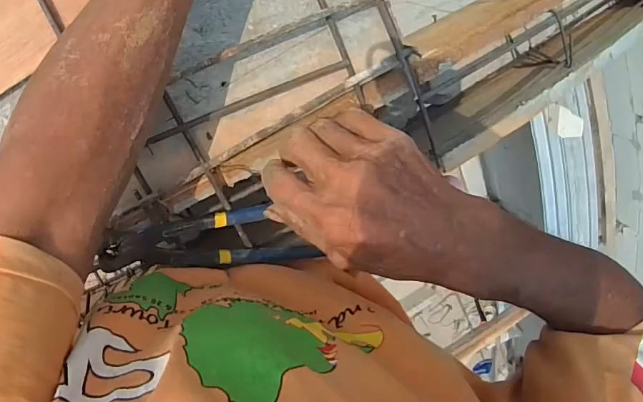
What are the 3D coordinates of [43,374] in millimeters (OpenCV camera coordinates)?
(-119, 82, 158)

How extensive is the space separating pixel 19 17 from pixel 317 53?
235 mm

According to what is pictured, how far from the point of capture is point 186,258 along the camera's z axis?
34.9 centimetres

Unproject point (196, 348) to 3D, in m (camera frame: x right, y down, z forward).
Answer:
(-0.060, 0.076, 0.209)

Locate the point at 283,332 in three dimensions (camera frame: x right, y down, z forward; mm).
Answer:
(-19, 75, 245)

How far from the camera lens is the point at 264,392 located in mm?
193

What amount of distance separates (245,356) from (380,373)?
76 millimetres

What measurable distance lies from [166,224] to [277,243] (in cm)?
10.0

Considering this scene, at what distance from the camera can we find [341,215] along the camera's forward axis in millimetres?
233

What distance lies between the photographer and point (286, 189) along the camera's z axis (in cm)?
25.2

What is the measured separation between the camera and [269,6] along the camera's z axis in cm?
31.6

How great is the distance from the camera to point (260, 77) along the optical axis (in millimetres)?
333

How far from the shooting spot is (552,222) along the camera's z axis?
81.97 inches

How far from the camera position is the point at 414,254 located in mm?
241

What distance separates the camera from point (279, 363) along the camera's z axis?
0.21 m
